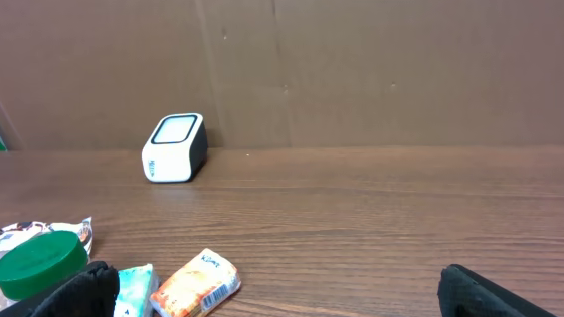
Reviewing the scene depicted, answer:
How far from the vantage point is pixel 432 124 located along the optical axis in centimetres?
57.1

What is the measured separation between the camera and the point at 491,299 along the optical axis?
0.071m

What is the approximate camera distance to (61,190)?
60.7cm

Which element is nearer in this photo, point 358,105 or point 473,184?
point 473,184

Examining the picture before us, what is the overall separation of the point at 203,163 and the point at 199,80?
16.5 cm

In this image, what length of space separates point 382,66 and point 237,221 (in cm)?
35.0

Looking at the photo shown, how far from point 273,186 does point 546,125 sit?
0.457 m

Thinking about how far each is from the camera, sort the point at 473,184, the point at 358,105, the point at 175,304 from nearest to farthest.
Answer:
the point at 175,304, the point at 473,184, the point at 358,105

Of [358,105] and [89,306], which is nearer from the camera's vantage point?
[89,306]

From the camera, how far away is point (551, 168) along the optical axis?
469 mm

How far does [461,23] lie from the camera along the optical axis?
49.5cm

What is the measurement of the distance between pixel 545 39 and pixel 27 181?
0.955 meters

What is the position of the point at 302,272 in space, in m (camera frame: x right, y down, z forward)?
(0.021, 0.121, 0.345)

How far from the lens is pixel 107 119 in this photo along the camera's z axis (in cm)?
76.4

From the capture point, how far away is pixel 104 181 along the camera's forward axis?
617 mm

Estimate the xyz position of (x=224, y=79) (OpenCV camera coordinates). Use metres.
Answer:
(-0.111, -0.153, 0.634)

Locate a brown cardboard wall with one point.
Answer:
(369, 62)

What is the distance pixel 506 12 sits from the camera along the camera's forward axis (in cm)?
47.4
